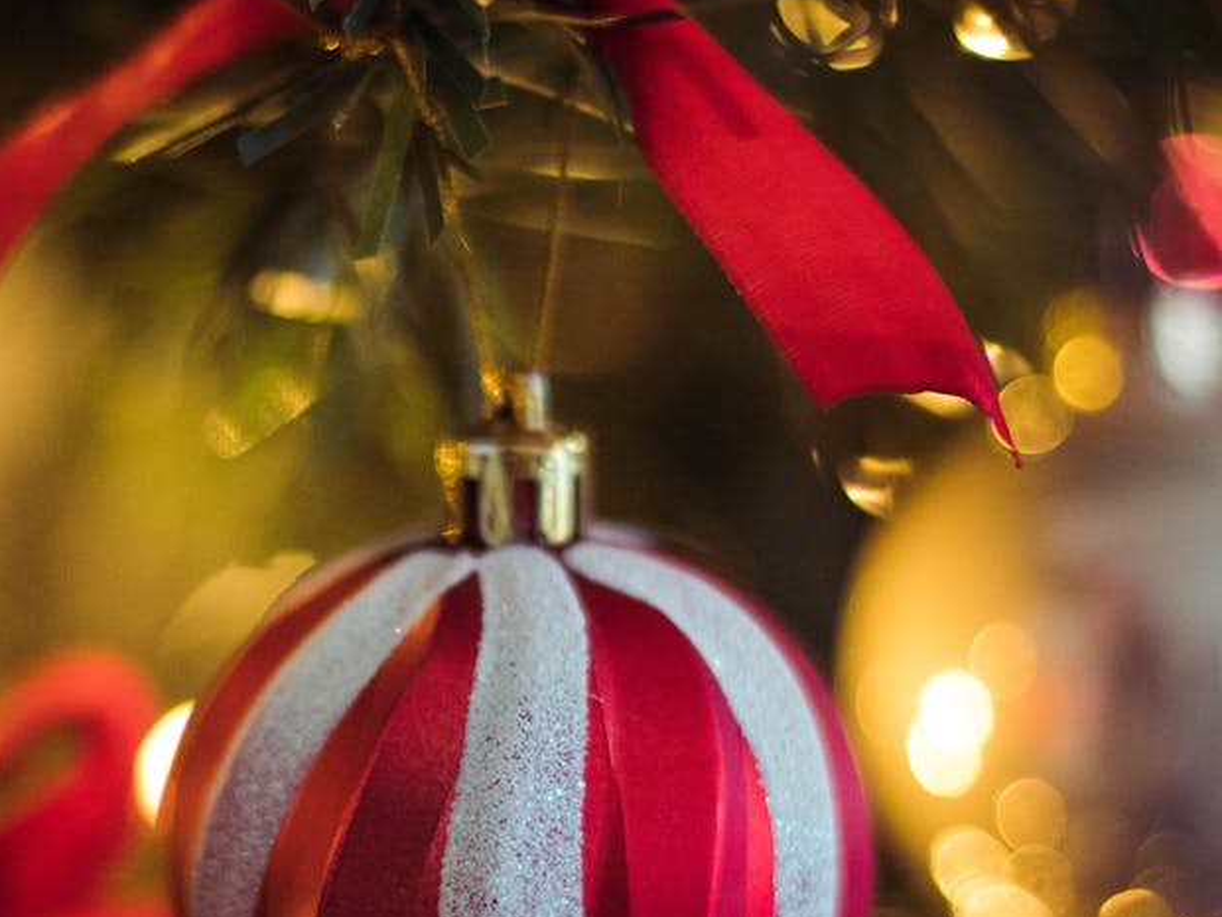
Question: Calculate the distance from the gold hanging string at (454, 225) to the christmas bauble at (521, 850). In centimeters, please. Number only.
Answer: 5.5

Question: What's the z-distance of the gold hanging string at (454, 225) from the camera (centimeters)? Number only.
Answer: 23.0

